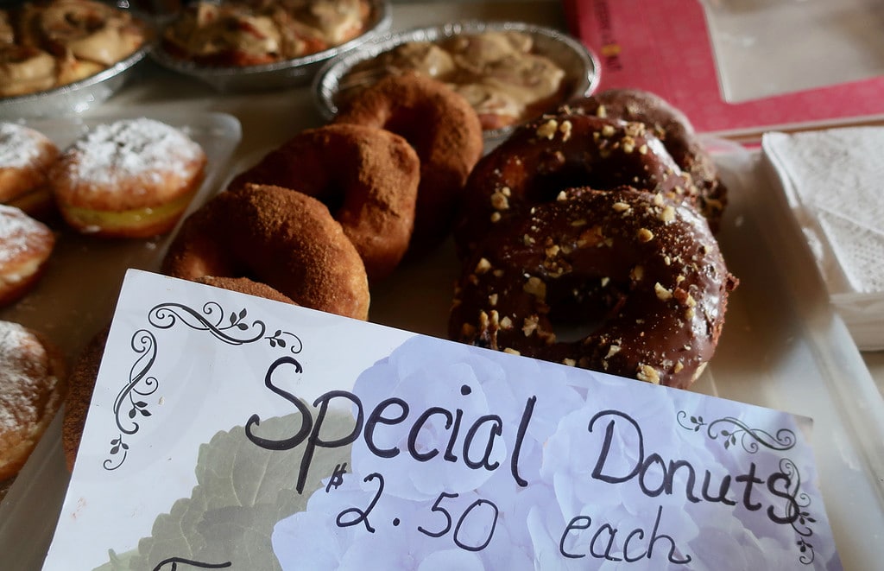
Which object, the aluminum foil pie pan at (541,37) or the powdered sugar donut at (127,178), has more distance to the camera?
The aluminum foil pie pan, I'd say.
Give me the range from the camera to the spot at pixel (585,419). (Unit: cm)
Looks like 25.7cm.
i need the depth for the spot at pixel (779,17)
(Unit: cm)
It's roughly 47.3cm from the lens.
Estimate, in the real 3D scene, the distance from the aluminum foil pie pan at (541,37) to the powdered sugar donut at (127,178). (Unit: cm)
Somewhere around 27.0cm.
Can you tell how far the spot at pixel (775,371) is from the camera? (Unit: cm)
Somewhere near 34.2cm.
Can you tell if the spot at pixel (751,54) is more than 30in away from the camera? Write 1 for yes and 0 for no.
0
